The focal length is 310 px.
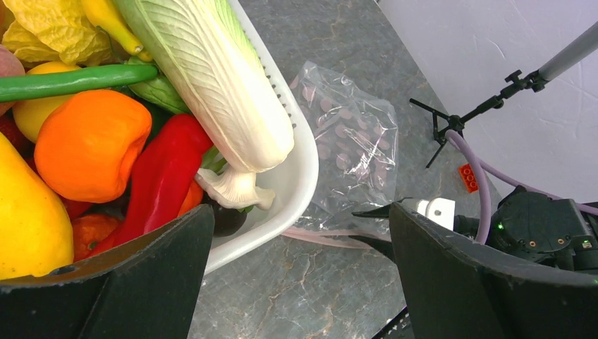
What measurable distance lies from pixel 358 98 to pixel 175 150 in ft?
1.455

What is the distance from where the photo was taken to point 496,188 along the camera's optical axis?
2.510 ft

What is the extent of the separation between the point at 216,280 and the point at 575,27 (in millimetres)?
824

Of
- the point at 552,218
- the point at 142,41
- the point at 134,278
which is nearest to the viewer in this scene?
the point at 134,278

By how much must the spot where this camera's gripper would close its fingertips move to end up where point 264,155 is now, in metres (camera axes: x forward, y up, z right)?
(0.101, 0.031, -0.031)

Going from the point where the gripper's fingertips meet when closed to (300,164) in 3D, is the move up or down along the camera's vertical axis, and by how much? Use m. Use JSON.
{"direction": "up", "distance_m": 0.024}

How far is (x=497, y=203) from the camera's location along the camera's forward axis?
0.732 meters

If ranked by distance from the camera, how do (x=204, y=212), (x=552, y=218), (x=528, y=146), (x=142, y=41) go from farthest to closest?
(x=528, y=146) > (x=552, y=218) > (x=142, y=41) > (x=204, y=212)

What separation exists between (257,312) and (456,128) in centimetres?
56.3

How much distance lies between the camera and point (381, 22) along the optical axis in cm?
84.0

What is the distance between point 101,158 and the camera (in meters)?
0.198

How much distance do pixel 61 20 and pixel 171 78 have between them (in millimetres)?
99

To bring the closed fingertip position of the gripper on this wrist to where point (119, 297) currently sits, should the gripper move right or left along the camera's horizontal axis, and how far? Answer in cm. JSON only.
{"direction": "left", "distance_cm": 4.3}

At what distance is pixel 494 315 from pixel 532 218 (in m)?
0.259

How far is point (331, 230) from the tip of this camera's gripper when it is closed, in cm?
30.4

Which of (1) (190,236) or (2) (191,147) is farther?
(2) (191,147)

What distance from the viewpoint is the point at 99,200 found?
21.3 centimetres

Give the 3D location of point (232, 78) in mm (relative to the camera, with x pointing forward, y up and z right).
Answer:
(226, 69, -53)

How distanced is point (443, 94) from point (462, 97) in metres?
0.053

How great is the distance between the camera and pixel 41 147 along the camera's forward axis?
0.632 feet

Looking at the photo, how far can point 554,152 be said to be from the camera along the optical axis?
687mm

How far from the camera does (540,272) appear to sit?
0.218 feet

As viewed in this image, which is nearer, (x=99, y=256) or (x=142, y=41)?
(x=99, y=256)

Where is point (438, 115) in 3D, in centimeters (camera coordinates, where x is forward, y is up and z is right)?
(68.4, 12.4, 30.5)

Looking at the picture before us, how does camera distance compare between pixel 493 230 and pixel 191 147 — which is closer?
pixel 191 147

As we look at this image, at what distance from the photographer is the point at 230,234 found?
1.094ft

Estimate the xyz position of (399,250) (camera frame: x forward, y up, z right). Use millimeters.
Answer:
(132, -35, 41)
